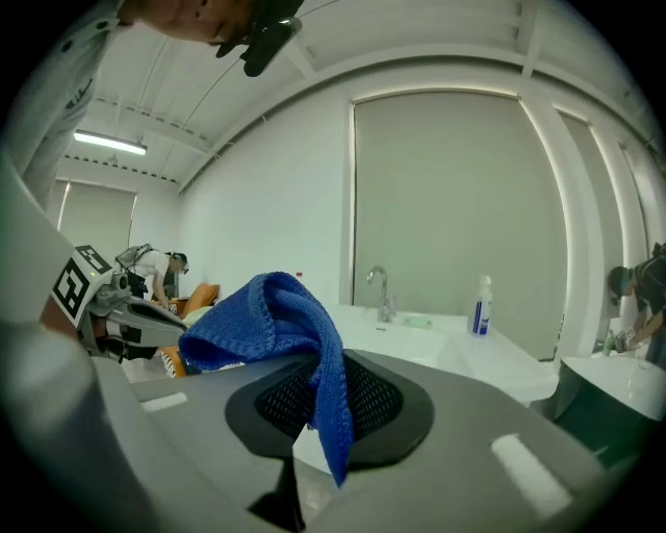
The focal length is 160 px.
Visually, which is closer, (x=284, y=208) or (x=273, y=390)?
(x=273, y=390)

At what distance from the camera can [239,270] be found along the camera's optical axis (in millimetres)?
1341

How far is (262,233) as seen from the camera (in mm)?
1203

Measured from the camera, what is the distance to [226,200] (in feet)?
4.937

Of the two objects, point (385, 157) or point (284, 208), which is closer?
point (385, 157)

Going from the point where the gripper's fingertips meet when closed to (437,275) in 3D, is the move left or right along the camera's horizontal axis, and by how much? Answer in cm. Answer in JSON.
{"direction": "right", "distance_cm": 58.6}

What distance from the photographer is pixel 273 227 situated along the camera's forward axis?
1.149 metres

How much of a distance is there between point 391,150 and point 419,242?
0.648 metres

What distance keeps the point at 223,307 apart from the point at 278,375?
0.055m

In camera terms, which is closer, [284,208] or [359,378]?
[359,378]

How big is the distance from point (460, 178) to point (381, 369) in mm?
1118

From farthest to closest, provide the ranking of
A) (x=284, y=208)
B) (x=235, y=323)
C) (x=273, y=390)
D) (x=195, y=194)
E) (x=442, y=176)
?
1. (x=195, y=194)
2. (x=284, y=208)
3. (x=442, y=176)
4. (x=235, y=323)
5. (x=273, y=390)

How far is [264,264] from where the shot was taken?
1183mm

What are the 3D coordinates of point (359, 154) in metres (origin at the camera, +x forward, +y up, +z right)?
(0.971, 0.821, 0.182)

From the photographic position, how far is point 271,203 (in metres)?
1.168

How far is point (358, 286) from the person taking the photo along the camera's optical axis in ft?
3.288

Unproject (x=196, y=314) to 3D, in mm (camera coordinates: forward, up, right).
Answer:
(889, -322, -981)

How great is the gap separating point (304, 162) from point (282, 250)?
0.673 m

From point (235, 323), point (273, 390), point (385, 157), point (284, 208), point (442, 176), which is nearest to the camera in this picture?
point (273, 390)

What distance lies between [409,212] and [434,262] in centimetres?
32.4

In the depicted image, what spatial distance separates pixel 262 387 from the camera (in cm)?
5.6

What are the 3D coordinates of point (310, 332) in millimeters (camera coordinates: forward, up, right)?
(97, -40, -15)

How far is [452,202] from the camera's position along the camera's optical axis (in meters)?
0.737

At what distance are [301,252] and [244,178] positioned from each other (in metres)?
1.126

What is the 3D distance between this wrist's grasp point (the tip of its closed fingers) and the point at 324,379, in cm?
2.7

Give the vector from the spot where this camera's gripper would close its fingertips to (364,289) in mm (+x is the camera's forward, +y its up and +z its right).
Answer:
(877, -76, 202)

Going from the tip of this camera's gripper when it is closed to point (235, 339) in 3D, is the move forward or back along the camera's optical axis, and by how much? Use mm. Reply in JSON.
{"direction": "back", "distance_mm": 29}
